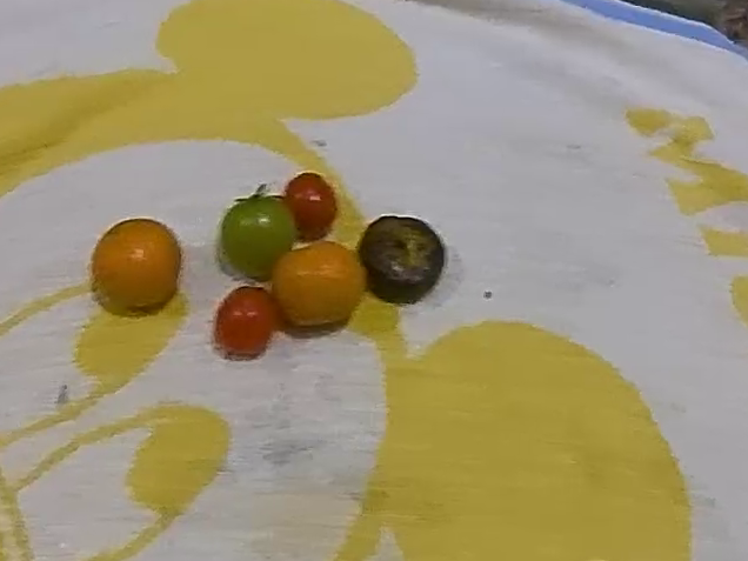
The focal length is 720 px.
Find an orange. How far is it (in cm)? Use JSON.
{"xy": [318, 285], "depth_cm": 28.4}
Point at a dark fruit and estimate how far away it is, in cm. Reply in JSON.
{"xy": [402, 253], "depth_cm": 30.6}
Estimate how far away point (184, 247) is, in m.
0.317
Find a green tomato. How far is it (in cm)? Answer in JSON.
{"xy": [259, 226], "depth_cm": 29.7}
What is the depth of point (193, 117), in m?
0.354
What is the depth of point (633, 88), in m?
0.406
